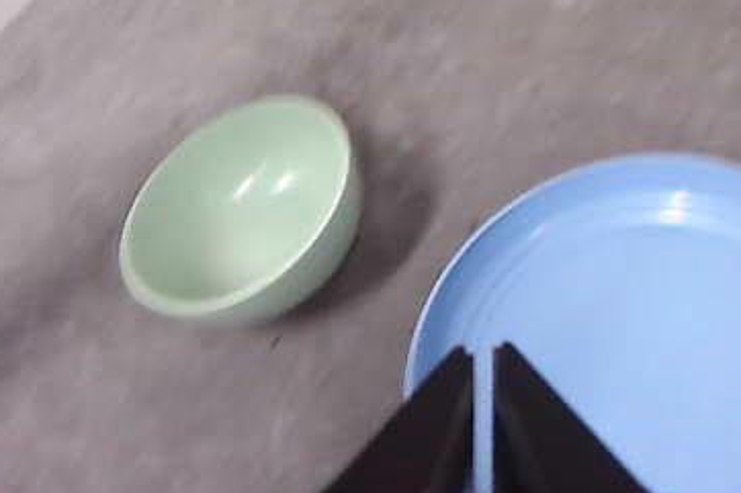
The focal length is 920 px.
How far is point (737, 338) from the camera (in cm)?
39.1
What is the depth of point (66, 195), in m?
0.626
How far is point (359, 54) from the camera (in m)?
0.607
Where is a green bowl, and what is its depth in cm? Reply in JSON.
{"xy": [242, 223], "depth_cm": 54.2}
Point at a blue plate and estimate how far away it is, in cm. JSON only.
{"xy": [701, 311], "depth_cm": 40.5}
